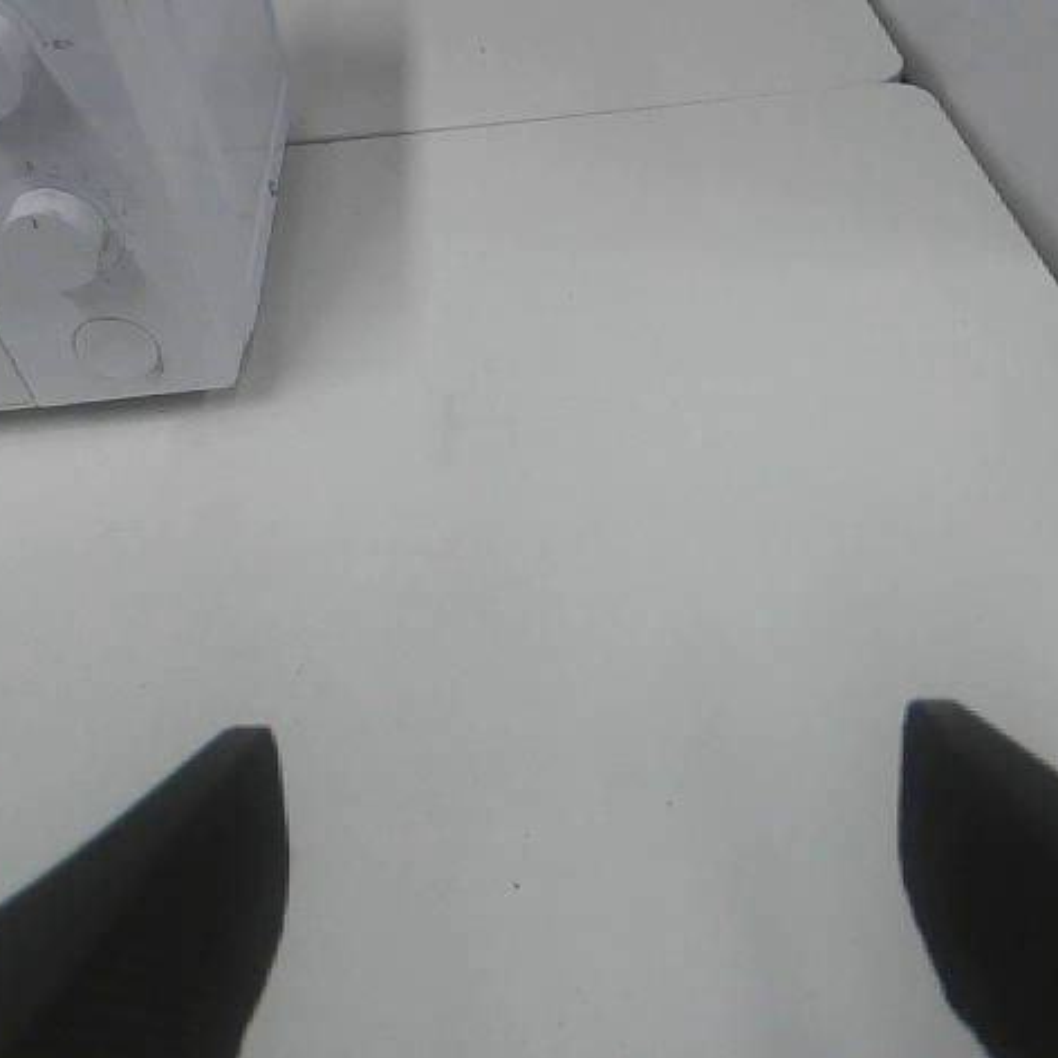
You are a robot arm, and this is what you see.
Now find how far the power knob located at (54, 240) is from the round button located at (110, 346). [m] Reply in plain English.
The round button located at (110, 346) and the power knob located at (54, 240) sit about 0.068 meters from each other.

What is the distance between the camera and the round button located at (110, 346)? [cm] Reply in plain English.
The round button located at (110, 346) lies at roughly 50.4 centimeters from the camera.

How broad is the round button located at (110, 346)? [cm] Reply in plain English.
The span of the round button located at (110, 346) from edge to edge is 3.6 centimeters.

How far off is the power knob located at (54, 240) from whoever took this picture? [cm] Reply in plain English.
The power knob located at (54, 240) appears at a camera distance of 44.5 centimeters.

